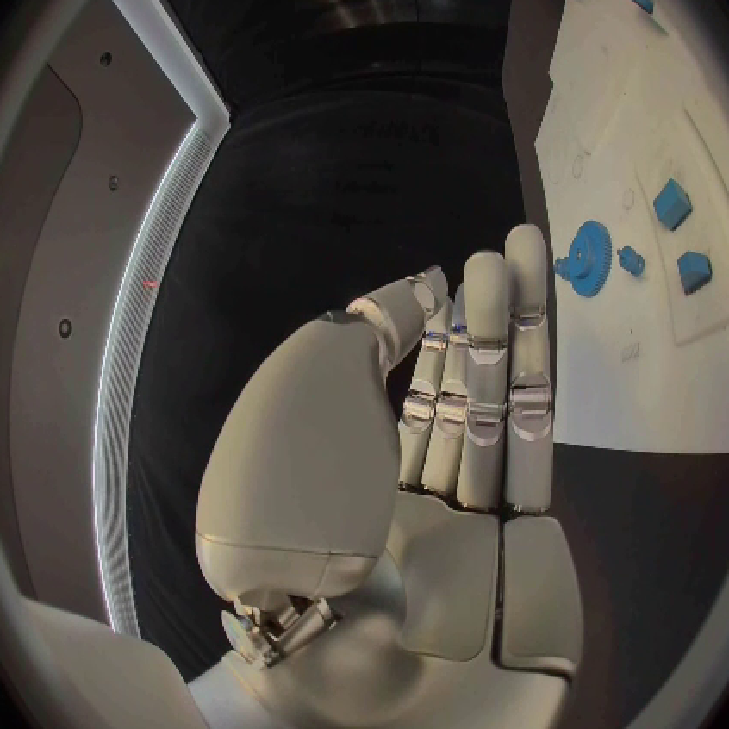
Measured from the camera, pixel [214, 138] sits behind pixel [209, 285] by 267 millimetres.
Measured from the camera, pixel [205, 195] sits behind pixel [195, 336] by 188 millimetres.
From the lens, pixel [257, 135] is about 900 millimetres away.
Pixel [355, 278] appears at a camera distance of 571 millimetres.
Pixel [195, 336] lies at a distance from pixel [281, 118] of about 912 millimetres.
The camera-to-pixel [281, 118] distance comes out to 856 millimetres.
